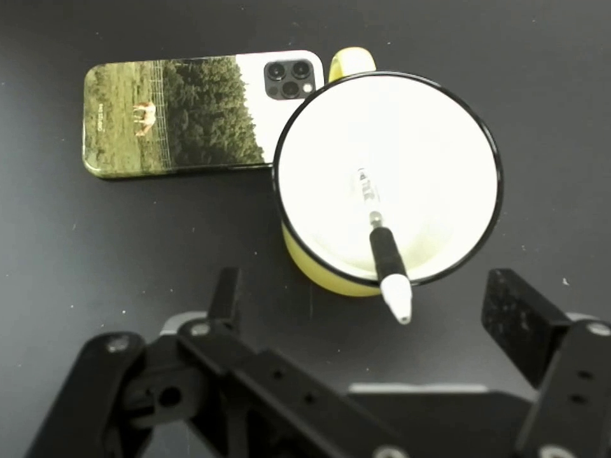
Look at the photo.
1. Checking: how far is the cup seen at x=435, y=159 from the surface at x=42, y=110 (cm)? A rough figure will do.
24
2. Along the viewing direction, how far away is the surface at x=284, y=182 (cm)? A rough figure will do.
19
3. Between the surface at x=520, y=41 and the pen seen at x=387, y=251, which is at greater depth?
surface at x=520, y=41
4. What's the range from the camera to the cup seen at x=435, y=159 (cm)? A rough figure will do.
20
